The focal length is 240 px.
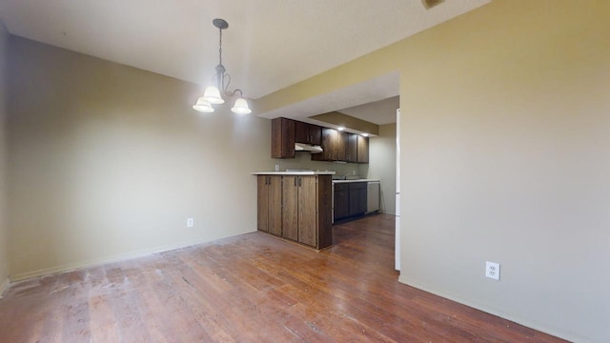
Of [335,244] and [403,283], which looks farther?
[335,244]

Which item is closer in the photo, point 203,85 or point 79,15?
point 79,15

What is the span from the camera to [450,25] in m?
2.05

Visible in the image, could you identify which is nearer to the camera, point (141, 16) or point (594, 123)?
point (594, 123)

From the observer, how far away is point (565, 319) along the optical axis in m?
1.55

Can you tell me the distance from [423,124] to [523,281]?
1.40 m

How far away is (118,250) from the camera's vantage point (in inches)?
114

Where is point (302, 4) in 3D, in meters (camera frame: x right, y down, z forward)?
(-0.02, -1.34, 1.90)

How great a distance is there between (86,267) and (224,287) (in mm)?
1765

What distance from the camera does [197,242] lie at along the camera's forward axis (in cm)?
358

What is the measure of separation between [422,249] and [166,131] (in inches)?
136

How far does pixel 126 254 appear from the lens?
2.96 meters

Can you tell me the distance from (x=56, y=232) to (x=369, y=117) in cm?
561

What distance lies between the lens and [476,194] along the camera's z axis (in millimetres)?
1904

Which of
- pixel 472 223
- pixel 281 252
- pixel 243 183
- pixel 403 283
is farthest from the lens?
pixel 243 183

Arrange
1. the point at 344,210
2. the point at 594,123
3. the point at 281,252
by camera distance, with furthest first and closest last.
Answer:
the point at 344,210 → the point at 281,252 → the point at 594,123

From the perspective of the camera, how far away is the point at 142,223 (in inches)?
122

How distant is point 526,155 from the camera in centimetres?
169

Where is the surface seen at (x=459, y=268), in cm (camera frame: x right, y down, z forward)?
(129, 81, 198)

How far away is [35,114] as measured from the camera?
2453 millimetres

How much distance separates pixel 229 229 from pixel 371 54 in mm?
3279

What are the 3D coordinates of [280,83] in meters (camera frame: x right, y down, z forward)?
(-0.36, -1.31, 3.53)

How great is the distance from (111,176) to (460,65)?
153 inches
